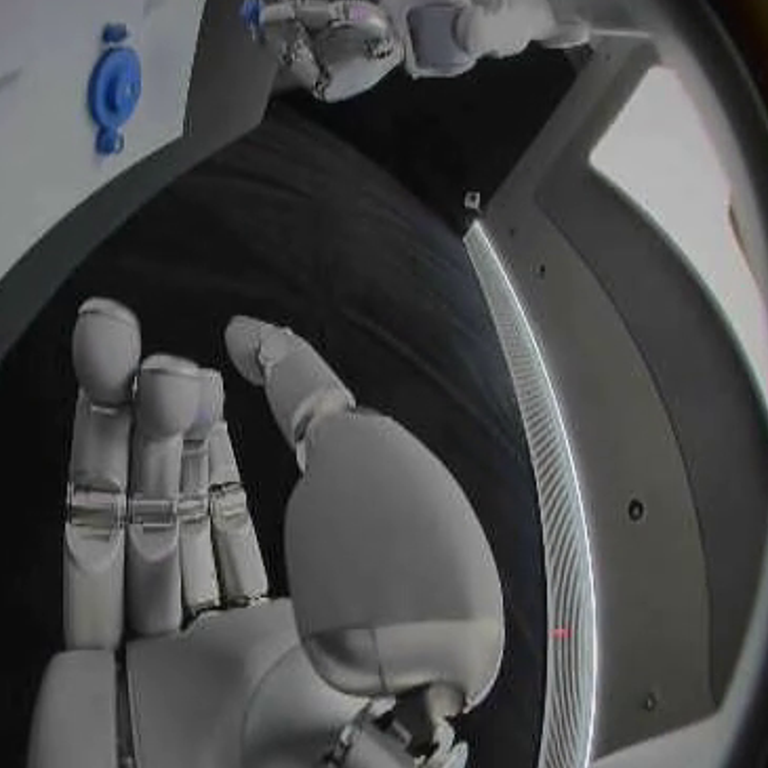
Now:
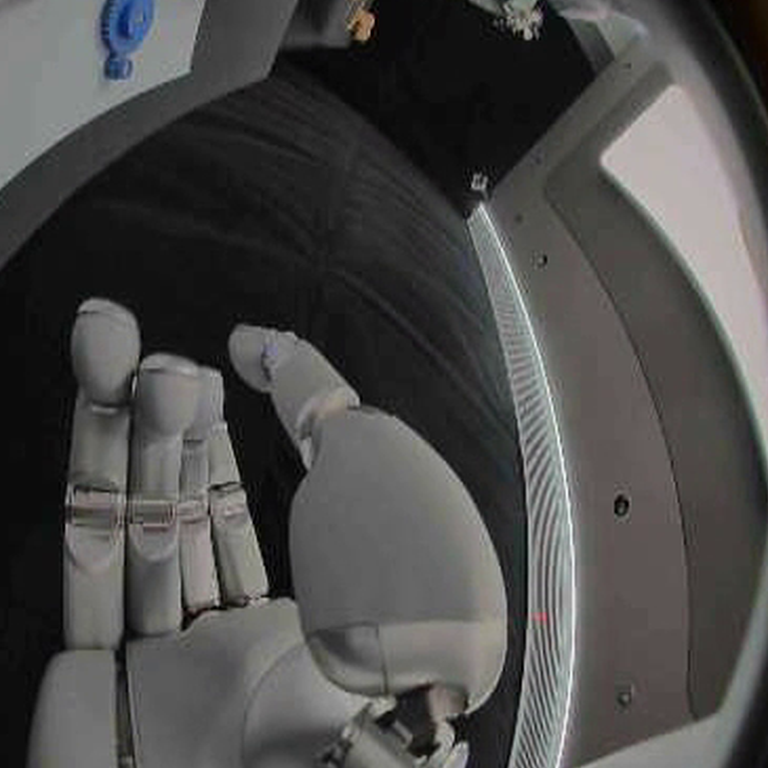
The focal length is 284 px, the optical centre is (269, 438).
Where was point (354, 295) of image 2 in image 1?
[356, 331]
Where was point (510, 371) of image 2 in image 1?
[515, 385]
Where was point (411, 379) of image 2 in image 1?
[417, 409]
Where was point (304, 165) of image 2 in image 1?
[299, 204]
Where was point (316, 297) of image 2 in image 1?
[319, 337]
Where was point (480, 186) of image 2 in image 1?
[474, 203]
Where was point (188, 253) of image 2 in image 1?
[191, 304]
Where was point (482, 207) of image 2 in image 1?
[477, 223]
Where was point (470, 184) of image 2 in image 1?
[463, 202]
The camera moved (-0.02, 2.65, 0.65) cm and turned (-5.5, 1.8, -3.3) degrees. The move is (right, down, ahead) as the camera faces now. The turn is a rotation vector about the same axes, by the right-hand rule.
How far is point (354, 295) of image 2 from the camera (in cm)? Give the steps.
In image 1: (356, 331)
Lens distortion: too large to triangulate
Depth: about 102.2 cm
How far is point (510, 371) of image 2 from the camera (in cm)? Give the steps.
In image 1: (515, 385)
Lens distortion: too large to triangulate
Depth: about 166.1 cm
